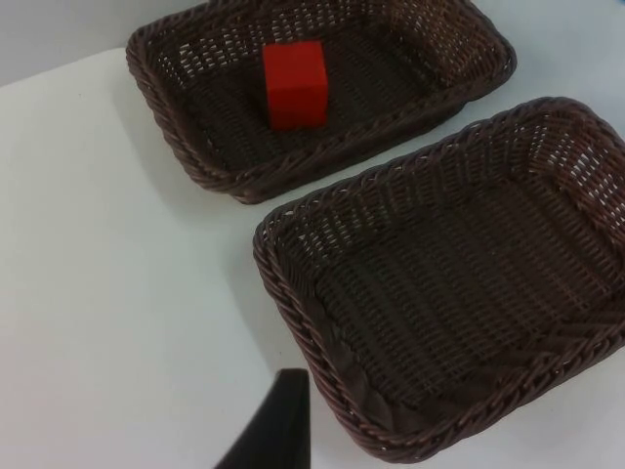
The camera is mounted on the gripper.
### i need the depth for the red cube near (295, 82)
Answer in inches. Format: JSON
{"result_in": 19.0}

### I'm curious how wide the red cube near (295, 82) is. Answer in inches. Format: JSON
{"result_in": 1.9}

